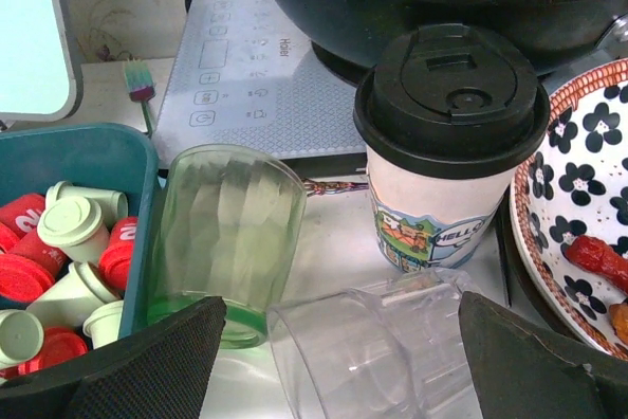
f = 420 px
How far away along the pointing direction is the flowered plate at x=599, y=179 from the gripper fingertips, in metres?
0.112 metres.
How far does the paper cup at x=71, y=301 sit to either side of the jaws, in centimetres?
14.5 centimetres left.
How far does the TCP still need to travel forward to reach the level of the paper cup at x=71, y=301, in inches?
1.8 inches.
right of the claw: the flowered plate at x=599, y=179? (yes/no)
Yes.
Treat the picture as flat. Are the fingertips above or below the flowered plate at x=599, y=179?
Below.
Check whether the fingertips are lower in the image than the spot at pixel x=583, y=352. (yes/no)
No.
